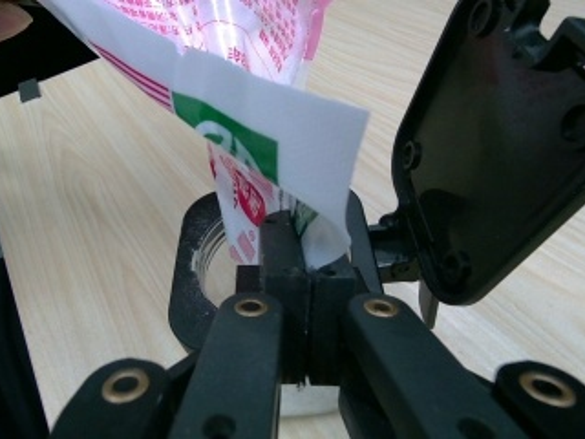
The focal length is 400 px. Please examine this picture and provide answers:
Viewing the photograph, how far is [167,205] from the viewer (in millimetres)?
282

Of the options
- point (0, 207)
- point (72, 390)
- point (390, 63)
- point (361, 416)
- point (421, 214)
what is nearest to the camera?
point (361, 416)

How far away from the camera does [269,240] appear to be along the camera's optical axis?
0.095 m

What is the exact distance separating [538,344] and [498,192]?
141mm

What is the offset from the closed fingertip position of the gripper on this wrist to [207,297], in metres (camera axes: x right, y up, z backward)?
(-0.029, -0.021, -0.027)

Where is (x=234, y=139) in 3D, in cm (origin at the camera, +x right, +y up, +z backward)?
(-1.3, 1.8, -8.8)

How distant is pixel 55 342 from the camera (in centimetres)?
21.6

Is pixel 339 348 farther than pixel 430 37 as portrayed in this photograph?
No

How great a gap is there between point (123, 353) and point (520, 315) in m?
0.210

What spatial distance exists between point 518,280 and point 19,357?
0.357 metres

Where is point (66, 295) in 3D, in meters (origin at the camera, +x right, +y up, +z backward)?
(-0.141, -0.047, -0.236)

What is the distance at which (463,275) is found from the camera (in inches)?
4.41

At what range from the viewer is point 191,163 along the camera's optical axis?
1.018 ft

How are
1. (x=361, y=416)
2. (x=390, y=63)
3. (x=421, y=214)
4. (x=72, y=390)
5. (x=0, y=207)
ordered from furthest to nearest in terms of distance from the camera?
(x=390, y=63) > (x=0, y=207) > (x=72, y=390) > (x=421, y=214) > (x=361, y=416)

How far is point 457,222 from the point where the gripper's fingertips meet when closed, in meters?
0.049

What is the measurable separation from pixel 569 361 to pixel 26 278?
0.310 metres

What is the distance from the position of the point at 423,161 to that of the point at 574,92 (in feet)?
0.201

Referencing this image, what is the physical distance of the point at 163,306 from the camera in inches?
8.97

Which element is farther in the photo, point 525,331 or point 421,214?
point 525,331

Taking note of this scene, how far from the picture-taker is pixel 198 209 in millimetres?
164

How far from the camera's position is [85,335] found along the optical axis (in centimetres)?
21.8

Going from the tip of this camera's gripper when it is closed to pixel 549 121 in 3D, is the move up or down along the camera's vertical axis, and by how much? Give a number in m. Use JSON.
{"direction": "up", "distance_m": 0.027}

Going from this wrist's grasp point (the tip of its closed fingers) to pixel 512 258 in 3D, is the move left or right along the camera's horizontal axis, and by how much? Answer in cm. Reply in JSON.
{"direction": "right", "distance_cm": 5.1}

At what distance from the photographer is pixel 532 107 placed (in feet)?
0.303

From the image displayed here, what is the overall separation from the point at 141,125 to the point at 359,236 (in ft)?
0.900

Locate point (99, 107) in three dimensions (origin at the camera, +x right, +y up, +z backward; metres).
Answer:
(-0.191, 0.112, -0.376)
